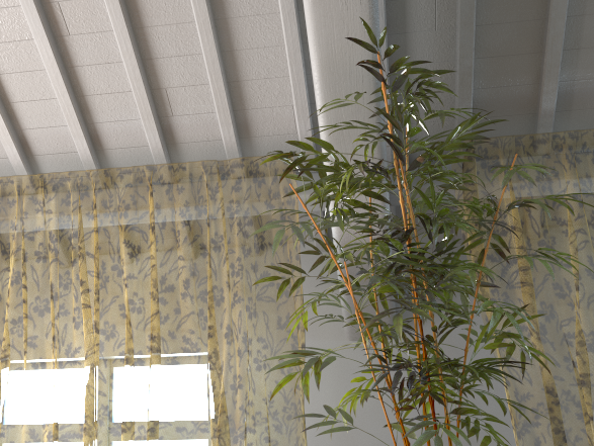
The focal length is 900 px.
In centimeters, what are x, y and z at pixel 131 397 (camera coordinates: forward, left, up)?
(1894, 353, -372)

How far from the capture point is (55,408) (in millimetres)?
18497

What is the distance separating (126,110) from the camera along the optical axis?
4.96m

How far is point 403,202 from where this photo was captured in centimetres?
357

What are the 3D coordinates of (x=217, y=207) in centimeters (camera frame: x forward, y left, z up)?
(1217, 109, 21)

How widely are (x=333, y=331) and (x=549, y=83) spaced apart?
6.41ft

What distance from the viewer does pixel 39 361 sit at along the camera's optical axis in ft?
43.3

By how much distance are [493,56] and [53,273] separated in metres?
10.0

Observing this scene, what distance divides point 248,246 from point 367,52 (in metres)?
8.66

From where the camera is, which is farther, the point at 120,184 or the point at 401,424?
the point at 120,184

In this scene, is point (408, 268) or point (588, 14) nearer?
point (408, 268)

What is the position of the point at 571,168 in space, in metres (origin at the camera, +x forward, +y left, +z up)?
(10.53, -3.11, 0.63)

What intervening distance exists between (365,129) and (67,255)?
1005 centimetres

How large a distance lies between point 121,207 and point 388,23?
8055 millimetres

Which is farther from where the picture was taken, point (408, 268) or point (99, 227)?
point (99, 227)

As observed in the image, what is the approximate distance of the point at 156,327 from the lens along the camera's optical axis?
19012mm

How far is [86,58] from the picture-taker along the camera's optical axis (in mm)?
4683

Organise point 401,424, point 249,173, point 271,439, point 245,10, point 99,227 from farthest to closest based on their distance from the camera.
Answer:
point 99,227 → point 249,173 → point 271,439 → point 245,10 → point 401,424

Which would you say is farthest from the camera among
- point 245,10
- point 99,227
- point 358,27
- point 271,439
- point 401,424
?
point 99,227

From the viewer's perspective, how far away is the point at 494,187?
1100cm

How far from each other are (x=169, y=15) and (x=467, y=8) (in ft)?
4.81

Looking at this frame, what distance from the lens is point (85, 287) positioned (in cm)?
1989

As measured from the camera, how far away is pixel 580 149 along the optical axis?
10.7 metres
